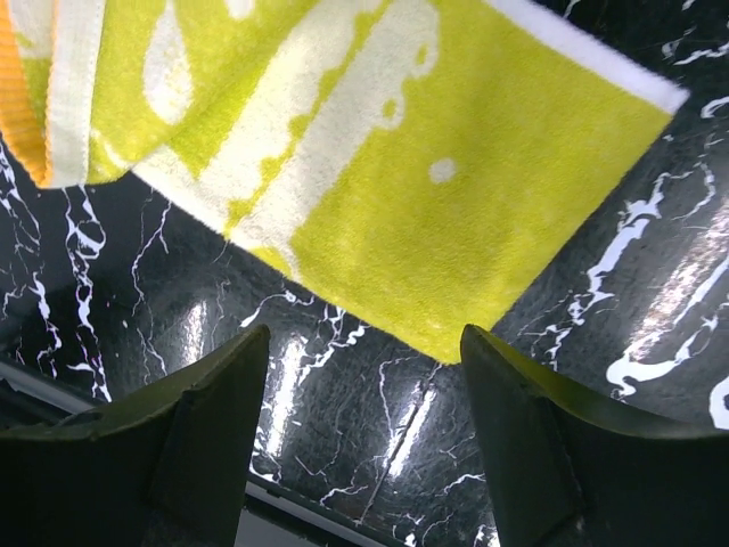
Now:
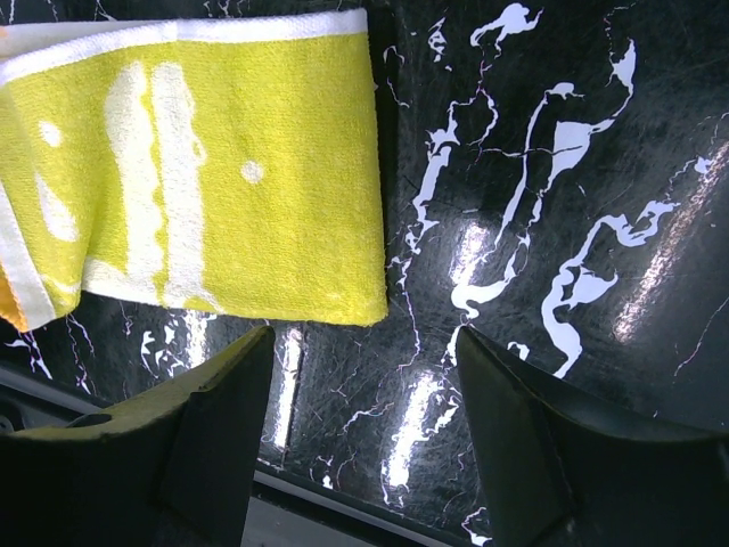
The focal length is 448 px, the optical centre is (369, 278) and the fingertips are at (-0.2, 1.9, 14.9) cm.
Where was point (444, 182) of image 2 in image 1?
[631, 255]
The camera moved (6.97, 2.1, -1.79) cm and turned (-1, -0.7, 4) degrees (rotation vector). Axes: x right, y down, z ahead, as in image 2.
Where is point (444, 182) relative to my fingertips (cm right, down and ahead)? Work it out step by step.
In image 1: (631, 255)
Lens distortion: small
Without the rotation = (631, 255) rotated by (1, 0.7, -4) degrees = (636, 228)
Shift in x = 636 - 444 = 192 px
Pixels from centre = 636 - 369 = 267 px
Depth = (focal length * move right - pixels from centre * move ahead) / shift = (448 * 6.97 - 267 * (-1.79)) / 192 = (3122.56 - (-477.93)) / 192 = 3600.49 / 192 = 18.8 cm
Right of the camera = (x - centre x) * depth / focal length = (444 - 369) * 18.8 / 448 = 3.1 cm
Down from the camera = (y - centre y) * depth / focal length = (182 - 278) * 18.8 / 448 = -4.0 cm
Offset = (right, down, depth) - fingertips = (3.1, -4.0, 18.8) - (-0.2, 1.9, 14.9) = (3.3, -5.9, 3.9) cm
Would closing now pinch that exact spot? no
